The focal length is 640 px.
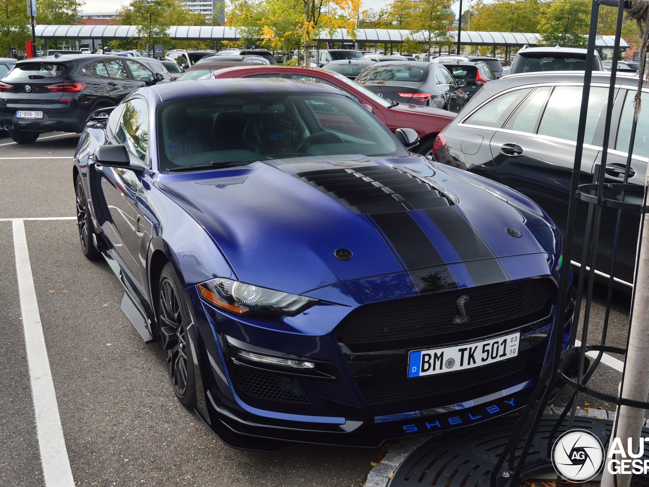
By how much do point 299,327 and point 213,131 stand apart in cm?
193

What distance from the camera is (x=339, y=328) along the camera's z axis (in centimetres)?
245

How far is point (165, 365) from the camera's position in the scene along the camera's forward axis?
3.70m

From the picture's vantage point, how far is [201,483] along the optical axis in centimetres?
263

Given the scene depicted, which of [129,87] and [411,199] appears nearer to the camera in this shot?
[411,199]

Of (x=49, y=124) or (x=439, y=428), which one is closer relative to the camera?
(x=439, y=428)

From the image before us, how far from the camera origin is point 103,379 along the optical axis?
3.50 m

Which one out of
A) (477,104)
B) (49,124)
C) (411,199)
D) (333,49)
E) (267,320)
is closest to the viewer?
(267,320)

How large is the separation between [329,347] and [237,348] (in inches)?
14.6

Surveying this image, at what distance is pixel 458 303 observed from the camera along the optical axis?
2.59 m

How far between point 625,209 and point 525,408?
0.81 m

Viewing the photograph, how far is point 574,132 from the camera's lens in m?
4.74

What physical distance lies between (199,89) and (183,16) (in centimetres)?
7457

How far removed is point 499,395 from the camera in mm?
2724

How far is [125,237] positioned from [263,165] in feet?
3.30

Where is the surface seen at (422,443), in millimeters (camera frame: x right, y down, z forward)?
(444, 904, 2885)

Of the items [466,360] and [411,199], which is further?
[411,199]

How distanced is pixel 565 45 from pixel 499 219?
32335mm

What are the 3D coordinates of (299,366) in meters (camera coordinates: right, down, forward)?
(-0.10, 0.48, 2.45)

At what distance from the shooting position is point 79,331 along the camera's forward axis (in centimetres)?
413

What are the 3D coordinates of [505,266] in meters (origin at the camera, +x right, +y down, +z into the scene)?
(0.77, 0.10, 2.72)

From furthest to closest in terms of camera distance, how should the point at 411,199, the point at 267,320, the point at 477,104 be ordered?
the point at 477,104, the point at 411,199, the point at 267,320

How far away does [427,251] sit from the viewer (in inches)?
106
